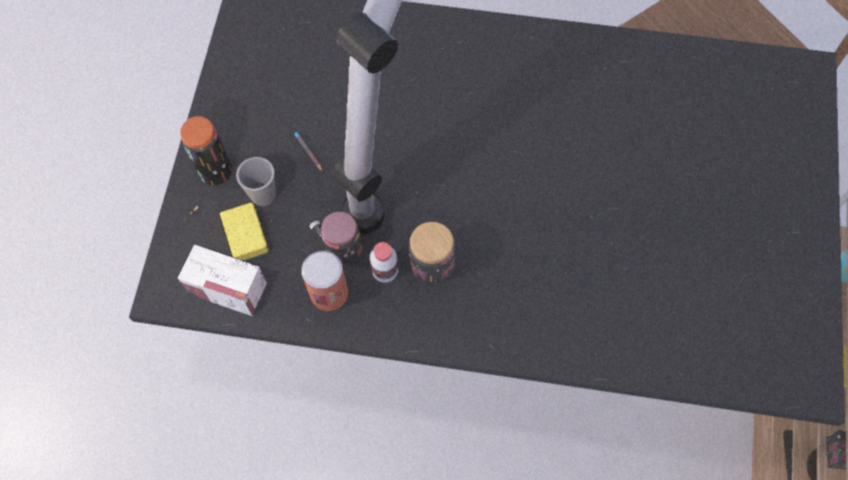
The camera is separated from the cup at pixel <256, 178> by six feet.
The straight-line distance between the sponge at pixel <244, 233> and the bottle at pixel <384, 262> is one foot.
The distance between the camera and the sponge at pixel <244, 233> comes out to five feet.
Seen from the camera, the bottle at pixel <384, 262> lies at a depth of five feet.
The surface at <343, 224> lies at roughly five feet from the camera.
